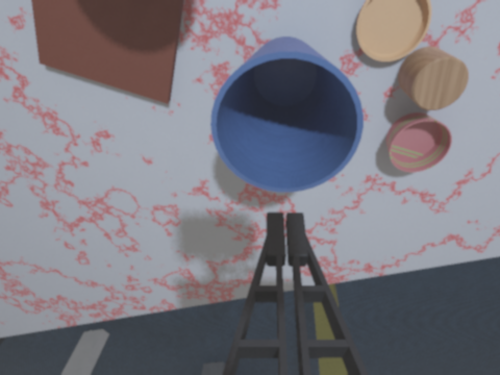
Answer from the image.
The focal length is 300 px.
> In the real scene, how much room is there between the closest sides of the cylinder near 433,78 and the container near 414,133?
1.3 cm.
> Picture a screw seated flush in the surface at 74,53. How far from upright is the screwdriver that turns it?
0 degrees.
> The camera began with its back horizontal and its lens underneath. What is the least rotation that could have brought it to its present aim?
37 degrees.
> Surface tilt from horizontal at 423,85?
0 degrees.
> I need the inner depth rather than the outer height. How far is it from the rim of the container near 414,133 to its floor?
1.7 cm.
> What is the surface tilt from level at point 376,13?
0 degrees.
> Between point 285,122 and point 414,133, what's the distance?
11.8 cm.
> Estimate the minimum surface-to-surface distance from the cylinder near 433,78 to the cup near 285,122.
5.8 cm.
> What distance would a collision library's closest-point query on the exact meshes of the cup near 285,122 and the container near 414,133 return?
7.1 cm.
